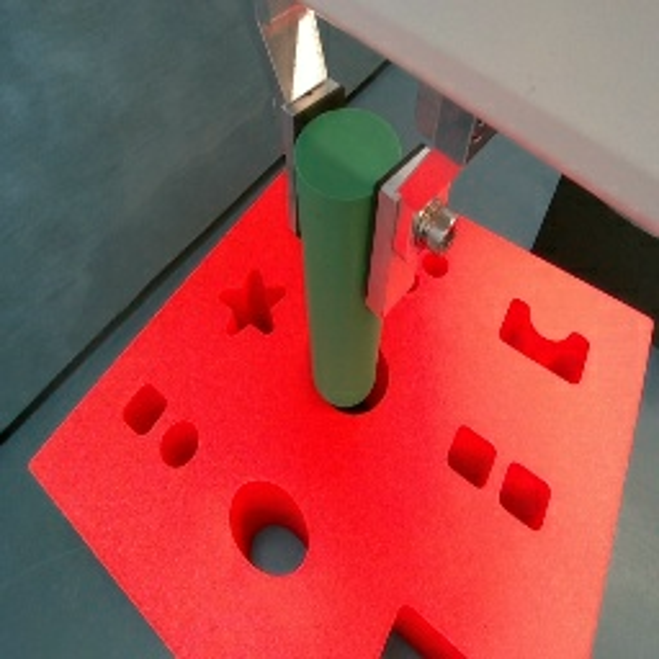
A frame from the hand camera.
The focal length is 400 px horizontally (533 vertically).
Q: Can you tell me whether the spot at pixel (127, 250) or the spot at pixel (369, 374) is closer to the camera?
A: the spot at pixel (369, 374)
Q: Can you tell me whether the spot at pixel (637, 431) or the spot at pixel (184, 410) is closer to the camera?
A: the spot at pixel (184, 410)
Q: i need the depth for the spot at pixel (294, 402)
Measure in centimeters.
A: 19.8 centimetres
Q: The spot at pixel (413, 338) is less than 40 centimetres from camera, true?
A: yes
Q: What's the camera depth reading for the spot at pixel (245, 374) (centimeters)?
A: 20.6 centimetres
